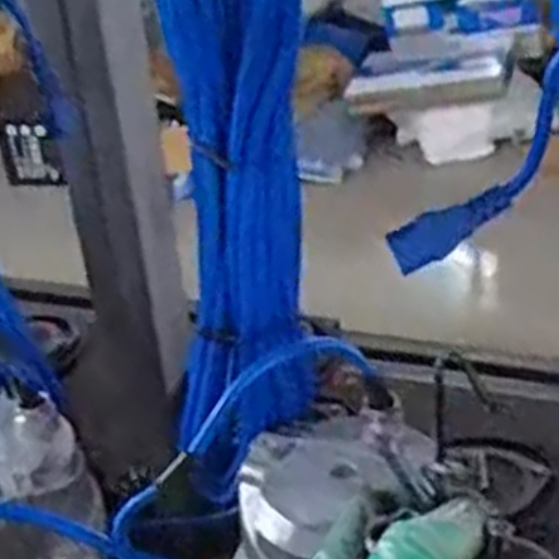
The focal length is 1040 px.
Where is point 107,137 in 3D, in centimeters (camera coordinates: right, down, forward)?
(-14.7, -12.2, 89.9)

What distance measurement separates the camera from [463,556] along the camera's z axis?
0.36 meters

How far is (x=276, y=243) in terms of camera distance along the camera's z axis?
0.56 metres

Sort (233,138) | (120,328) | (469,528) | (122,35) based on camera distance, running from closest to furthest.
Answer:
(469,528)
(233,138)
(122,35)
(120,328)

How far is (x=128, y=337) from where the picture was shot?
104.3 centimetres

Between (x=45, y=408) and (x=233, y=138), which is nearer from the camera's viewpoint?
(x=233, y=138)

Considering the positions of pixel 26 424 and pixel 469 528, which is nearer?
pixel 469 528

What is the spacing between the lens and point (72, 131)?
86.9cm

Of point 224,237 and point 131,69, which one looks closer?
point 224,237

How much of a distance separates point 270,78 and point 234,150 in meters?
0.04

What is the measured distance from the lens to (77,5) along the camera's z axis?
33.19 inches

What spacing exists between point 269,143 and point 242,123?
2.3cm

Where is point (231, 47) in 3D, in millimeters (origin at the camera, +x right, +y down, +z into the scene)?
(-22, -106, 477)

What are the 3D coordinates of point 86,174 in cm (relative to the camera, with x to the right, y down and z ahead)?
(-16.7, -9.1, 90.9)

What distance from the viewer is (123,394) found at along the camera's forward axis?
1075mm

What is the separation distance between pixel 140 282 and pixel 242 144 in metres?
0.52

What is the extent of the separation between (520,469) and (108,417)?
455 millimetres

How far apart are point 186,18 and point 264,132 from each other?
7.1cm

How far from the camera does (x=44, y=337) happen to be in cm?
108.2

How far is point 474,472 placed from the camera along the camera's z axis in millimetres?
789

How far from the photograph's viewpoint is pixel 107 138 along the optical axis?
89.8 centimetres

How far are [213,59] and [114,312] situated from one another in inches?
22.49

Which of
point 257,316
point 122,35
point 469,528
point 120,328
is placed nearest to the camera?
point 469,528
